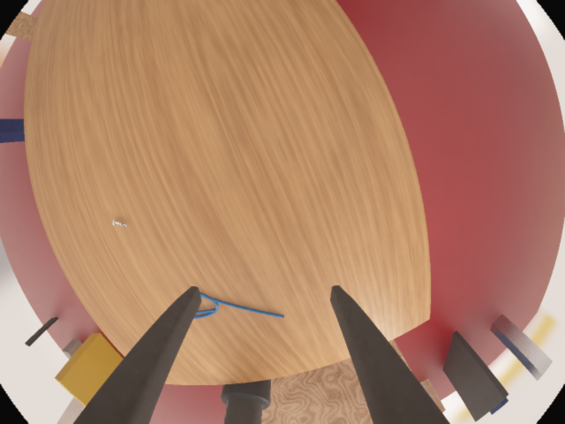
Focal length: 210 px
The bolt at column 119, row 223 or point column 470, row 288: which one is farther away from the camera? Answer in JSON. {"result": "point column 470, row 288"}
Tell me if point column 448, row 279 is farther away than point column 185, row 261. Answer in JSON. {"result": true}
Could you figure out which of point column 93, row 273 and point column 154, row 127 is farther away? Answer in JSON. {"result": "point column 93, row 273"}
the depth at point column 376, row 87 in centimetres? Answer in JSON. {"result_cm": 15.8}
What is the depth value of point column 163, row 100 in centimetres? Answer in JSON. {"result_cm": 15.8}
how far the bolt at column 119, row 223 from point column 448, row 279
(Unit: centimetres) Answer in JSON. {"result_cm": 159.9}
